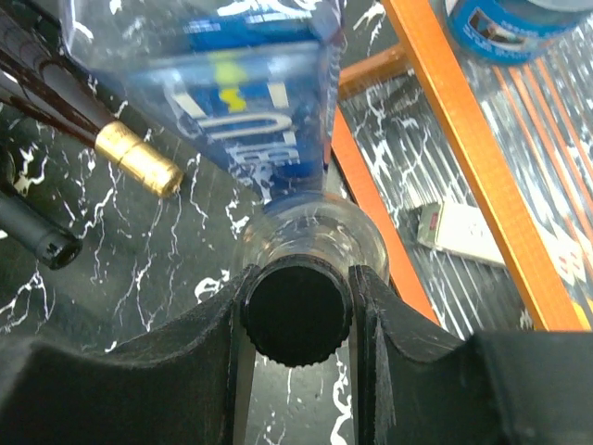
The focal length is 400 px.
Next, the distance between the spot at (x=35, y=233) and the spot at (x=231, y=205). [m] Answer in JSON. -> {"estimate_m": 0.145}
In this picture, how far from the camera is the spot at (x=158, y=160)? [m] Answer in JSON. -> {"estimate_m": 0.313}
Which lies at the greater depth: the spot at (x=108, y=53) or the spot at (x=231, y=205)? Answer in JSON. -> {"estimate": "spot at (x=231, y=205)"}
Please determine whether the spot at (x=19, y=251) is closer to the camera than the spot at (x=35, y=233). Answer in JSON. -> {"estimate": false}
